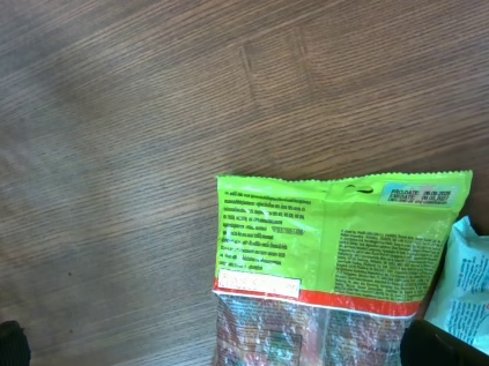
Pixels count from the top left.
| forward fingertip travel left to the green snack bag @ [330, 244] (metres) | 0.118 |
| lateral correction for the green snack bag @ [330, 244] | right |
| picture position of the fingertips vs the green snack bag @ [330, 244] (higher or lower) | lower |
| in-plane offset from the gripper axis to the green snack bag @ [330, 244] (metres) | right 0.066, down 0.043 |
